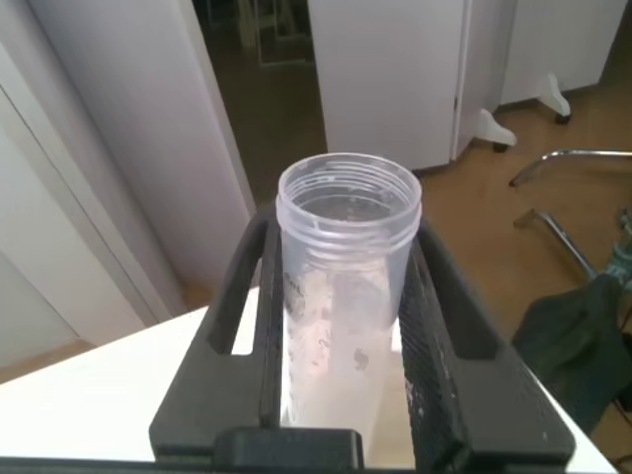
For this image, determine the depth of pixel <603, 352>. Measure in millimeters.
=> about 755 mm
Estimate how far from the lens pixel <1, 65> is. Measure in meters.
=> about 0.539 m
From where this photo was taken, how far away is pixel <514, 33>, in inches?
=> about 56.4 in
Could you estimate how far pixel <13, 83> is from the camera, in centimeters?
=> about 55.5 cm
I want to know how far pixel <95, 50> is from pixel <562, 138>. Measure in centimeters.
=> about 141.5 cm
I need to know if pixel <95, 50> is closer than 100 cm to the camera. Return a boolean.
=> true
